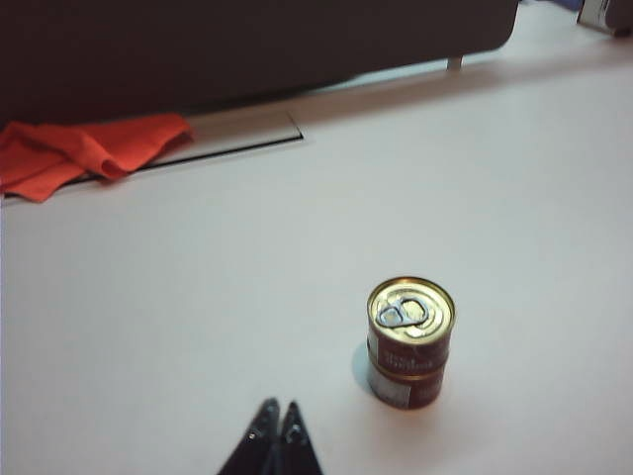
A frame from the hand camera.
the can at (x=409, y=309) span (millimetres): 86
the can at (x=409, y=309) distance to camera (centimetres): 28.2
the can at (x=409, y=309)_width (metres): 0.050
